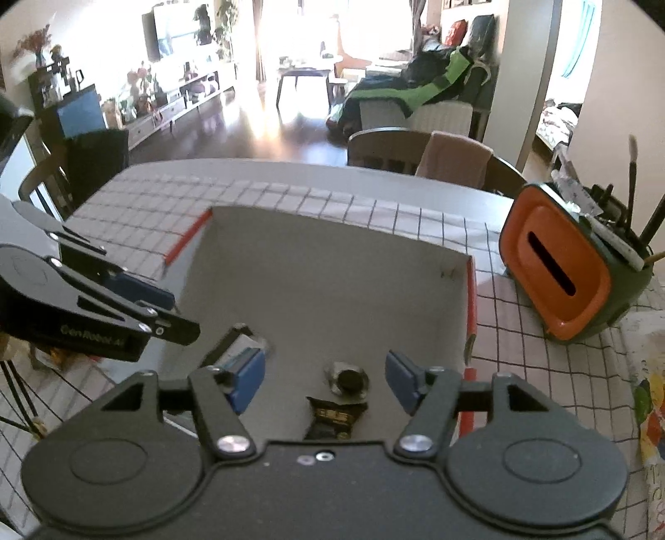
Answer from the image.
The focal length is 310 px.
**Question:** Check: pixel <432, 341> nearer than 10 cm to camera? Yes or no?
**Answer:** no

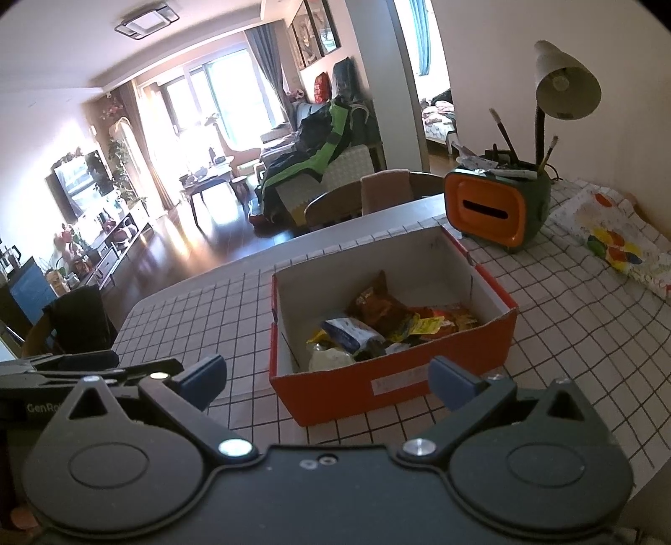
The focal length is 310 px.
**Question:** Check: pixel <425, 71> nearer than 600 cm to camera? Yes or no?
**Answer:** yes

